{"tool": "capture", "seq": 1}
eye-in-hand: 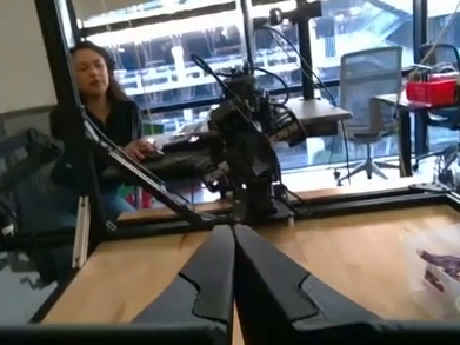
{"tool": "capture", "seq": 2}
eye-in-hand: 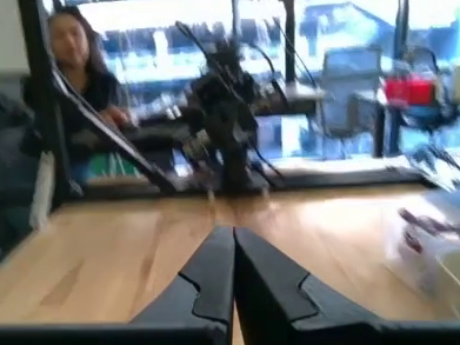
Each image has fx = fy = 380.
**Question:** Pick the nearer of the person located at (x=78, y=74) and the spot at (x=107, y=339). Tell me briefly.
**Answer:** The spot at (x=107, y=339), by the look of it.

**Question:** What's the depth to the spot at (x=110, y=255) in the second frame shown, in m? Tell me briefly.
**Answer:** Estimated at 0.55 m.

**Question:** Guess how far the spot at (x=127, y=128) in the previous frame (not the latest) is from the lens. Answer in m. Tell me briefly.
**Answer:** Its depth is about 1.67 m.

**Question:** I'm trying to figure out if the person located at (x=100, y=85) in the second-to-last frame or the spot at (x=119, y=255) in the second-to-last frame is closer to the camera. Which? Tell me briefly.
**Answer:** Pretty sure it's the spot at (x=119, y=255) in the second-to-last frame.

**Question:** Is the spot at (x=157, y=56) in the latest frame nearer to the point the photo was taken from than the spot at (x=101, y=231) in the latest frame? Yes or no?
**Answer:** No.

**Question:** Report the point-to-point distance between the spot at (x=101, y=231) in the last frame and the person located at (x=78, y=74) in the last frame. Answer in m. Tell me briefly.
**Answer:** I'd say 1.16 m.

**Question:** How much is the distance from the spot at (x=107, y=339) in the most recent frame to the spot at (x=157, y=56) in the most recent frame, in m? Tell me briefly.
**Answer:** 3.80 m or so.

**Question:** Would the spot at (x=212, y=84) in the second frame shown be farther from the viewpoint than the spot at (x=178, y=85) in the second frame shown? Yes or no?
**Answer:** No.

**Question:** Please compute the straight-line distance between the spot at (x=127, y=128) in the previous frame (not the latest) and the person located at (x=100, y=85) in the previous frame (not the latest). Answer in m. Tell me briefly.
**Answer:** 0.22 m or so.

